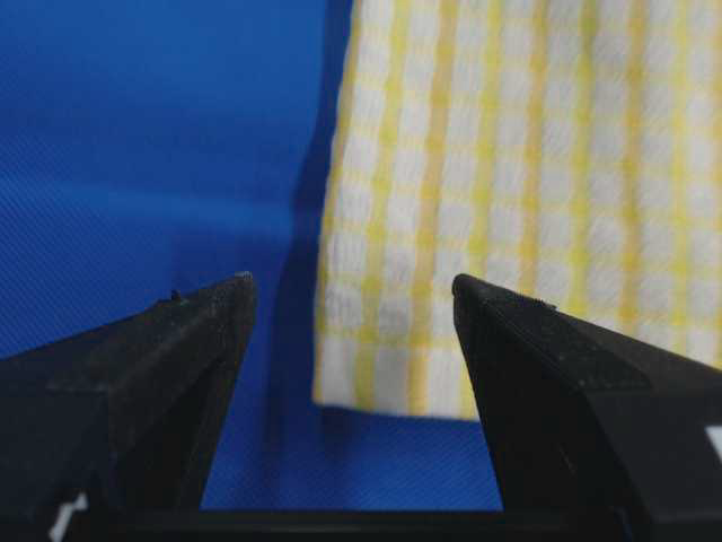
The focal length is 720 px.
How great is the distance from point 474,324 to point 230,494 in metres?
0.079

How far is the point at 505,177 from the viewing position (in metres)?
0.189

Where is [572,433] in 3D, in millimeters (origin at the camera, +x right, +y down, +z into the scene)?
(30, 22, 95)

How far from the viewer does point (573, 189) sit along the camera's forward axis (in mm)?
190

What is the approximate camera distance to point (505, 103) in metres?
0.193

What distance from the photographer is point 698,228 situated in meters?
0.189

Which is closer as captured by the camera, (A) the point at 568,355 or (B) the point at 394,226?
(A) the point at 568,355

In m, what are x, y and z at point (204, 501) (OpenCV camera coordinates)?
(-0.036, 0.059, 0.180)

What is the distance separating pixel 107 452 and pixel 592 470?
0.200ft

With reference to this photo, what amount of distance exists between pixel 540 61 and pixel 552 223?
0.045m

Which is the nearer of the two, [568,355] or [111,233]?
[568,355]

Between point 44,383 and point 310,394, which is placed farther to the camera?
point 310,394

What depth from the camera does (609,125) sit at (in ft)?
0.635

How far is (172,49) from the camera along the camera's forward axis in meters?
0.192

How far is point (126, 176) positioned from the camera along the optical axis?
0.188 m

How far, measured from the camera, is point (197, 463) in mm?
129

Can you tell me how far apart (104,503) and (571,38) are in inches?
6.67

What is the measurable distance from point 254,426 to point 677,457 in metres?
0.116

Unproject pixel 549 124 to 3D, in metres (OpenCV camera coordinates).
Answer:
(0.054, -0.038, 0.193)

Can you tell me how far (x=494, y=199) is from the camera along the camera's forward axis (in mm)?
188

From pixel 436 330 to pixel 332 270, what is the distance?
1.19 inches
